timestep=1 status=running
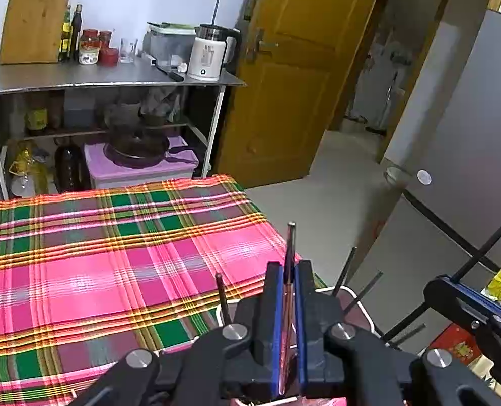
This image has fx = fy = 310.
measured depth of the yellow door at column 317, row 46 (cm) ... 154.9
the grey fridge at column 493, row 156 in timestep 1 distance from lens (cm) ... 76.0
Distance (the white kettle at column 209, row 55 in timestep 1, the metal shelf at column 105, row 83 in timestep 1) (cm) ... 43.6
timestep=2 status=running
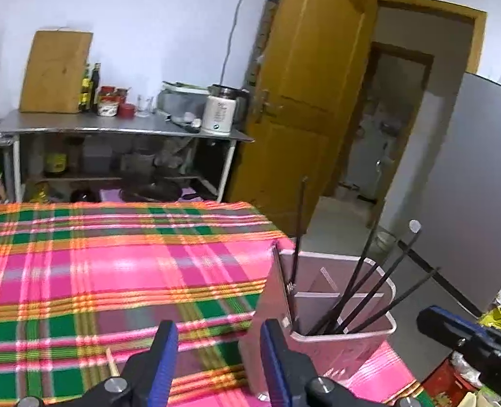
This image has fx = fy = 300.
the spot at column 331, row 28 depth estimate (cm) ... 154.9
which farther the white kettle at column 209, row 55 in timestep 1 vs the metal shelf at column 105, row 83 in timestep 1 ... white kettle
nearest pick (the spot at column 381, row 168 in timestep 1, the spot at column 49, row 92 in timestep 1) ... spot at column 49, row 92 in timestep 1
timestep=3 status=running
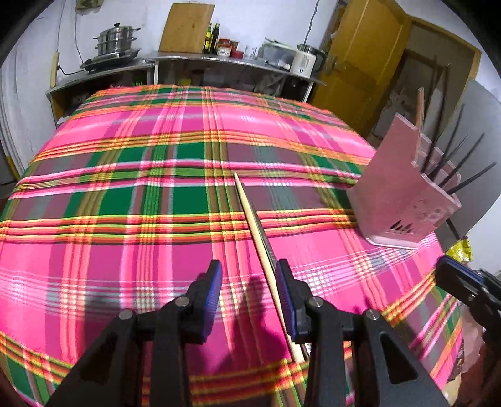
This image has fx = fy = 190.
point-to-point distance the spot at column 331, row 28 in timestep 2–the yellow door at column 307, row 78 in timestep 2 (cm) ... 38.4
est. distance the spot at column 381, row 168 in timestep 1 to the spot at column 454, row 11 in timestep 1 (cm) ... 171.6
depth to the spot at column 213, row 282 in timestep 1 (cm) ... 45.5
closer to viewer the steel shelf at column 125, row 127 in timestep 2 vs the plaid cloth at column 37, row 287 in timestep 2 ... plaid cloth
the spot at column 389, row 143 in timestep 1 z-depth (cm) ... 282.4
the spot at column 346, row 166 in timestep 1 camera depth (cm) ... 266.4
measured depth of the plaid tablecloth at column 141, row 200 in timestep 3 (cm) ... 16.6
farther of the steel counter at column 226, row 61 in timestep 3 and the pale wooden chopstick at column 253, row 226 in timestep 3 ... steel counter
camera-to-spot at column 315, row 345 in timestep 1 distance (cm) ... 7.5
